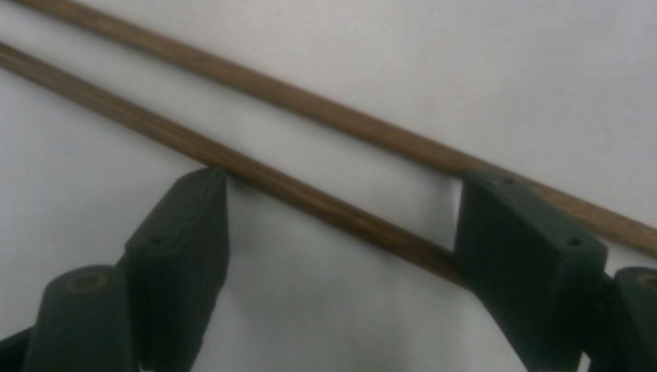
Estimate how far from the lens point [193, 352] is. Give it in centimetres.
7.0 centimetres, roughly.
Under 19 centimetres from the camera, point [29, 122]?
yes
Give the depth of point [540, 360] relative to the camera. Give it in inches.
2.9 inches or so.
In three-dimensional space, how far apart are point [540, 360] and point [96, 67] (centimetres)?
10.9 centimetres
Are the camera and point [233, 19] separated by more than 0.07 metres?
yes
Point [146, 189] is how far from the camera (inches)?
The camera is 4.1 inches from point [146, 189].
